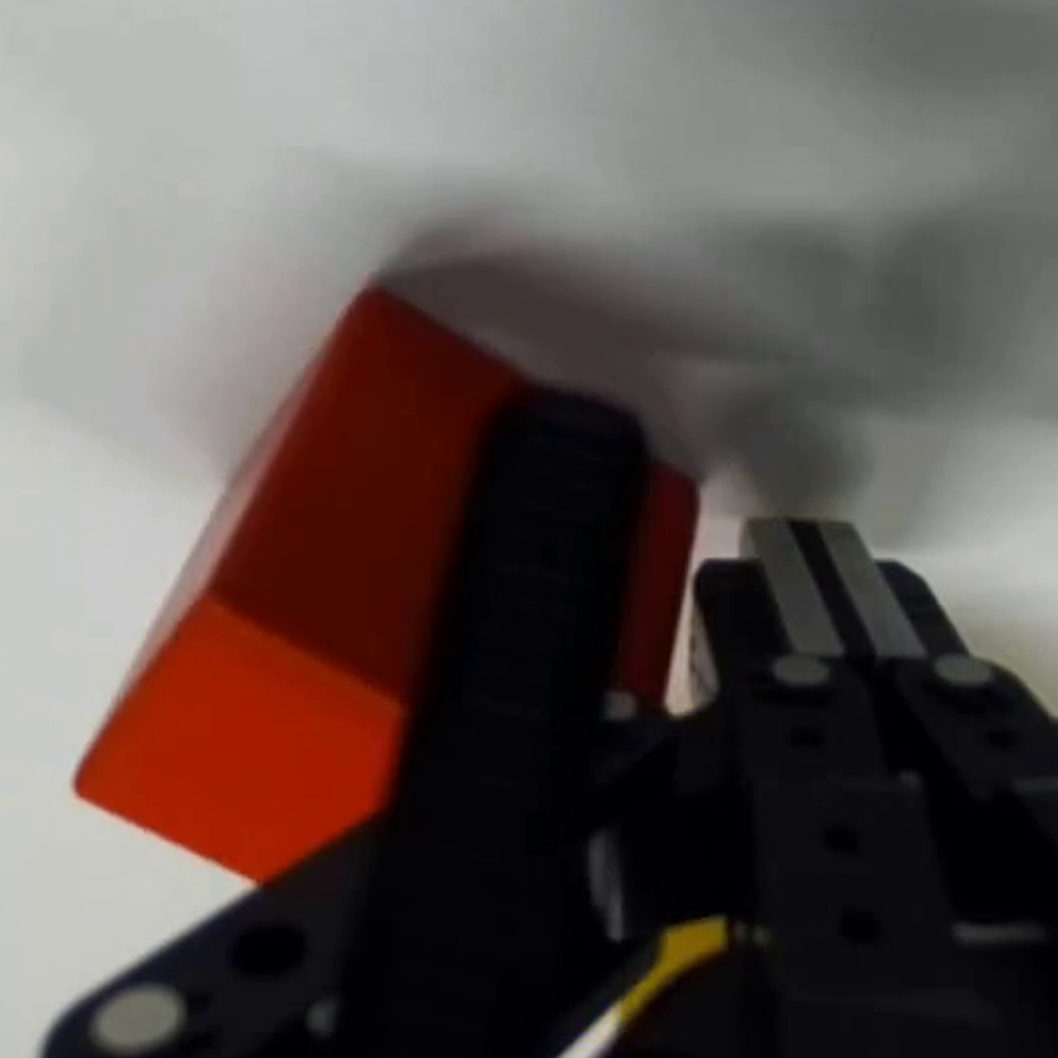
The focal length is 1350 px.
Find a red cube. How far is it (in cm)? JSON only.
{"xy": [262, 734], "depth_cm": 14.3}
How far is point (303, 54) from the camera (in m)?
0.14
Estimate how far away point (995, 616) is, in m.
0.18
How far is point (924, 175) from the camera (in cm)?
13.8
